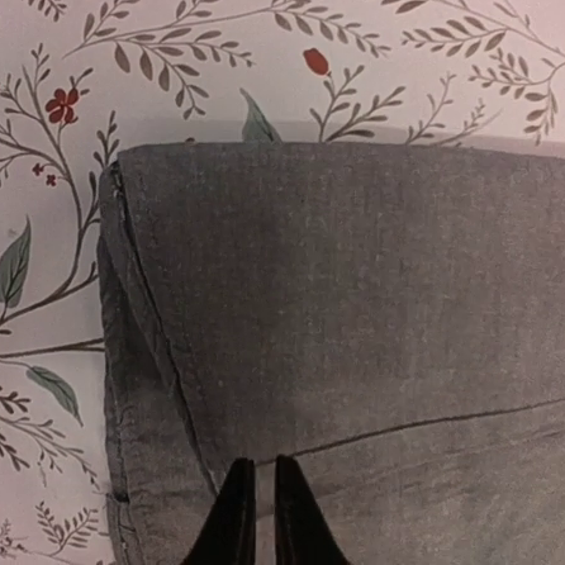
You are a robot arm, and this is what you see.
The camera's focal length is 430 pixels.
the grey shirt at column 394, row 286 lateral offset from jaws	3.8 centimeters right.
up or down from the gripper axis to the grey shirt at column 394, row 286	Up.
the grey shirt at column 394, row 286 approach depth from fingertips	4.5 centimeters.
